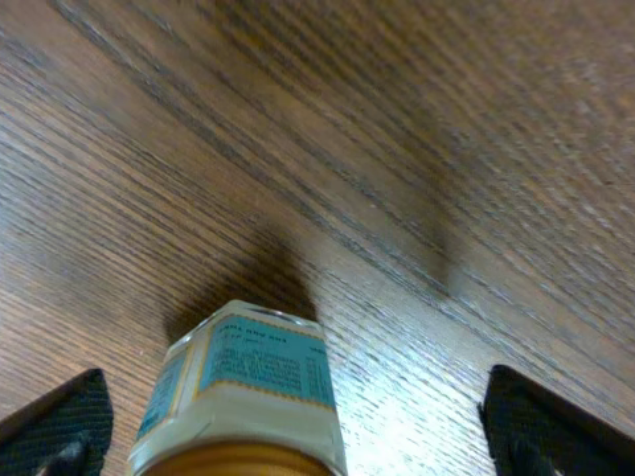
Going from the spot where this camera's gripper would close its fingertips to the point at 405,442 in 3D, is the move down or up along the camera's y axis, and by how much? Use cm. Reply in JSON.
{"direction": "down", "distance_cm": 2.7}

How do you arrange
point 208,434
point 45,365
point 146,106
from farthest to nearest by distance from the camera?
point 45,365 > point 146,106 > point 208,434

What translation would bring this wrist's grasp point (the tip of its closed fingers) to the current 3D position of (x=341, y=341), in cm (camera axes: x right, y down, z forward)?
(1.1, -0.7, 1.8)

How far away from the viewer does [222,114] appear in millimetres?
89

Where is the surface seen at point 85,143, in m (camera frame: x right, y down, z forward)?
(-0.050, -0.020, 0.090)

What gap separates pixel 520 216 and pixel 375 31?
54 mm

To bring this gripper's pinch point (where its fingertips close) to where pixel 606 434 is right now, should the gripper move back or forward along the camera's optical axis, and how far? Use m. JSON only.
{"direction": "back", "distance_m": 0.029}

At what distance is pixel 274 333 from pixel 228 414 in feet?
0.093

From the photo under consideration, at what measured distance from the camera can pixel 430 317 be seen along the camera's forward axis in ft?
0.368

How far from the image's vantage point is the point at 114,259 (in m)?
0.100

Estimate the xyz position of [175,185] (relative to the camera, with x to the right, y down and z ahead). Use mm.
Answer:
(-32, -12, 94)

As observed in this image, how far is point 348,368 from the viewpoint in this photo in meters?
0.116

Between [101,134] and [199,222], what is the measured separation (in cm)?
2.8

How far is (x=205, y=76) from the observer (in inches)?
3.40

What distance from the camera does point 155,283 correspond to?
10.3 cm

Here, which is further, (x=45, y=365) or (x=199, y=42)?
(x=45, y=365)

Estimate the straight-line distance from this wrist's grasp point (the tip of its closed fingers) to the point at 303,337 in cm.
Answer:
1.2

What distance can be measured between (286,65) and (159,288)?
0.060m

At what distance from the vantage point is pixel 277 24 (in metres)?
0.084

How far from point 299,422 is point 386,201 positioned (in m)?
0.051

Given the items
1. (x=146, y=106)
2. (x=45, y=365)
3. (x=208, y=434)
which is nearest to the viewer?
(x=208, y=434)

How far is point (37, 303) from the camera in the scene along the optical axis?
0.102 meters

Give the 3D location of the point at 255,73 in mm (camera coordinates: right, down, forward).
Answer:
(-13, -33, 87)

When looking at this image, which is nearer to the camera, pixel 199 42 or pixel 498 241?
pixel 199 42

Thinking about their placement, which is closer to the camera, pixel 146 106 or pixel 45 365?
pixel 146 106

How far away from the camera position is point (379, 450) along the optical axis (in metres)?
0.128

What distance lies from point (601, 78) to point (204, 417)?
0.104 m
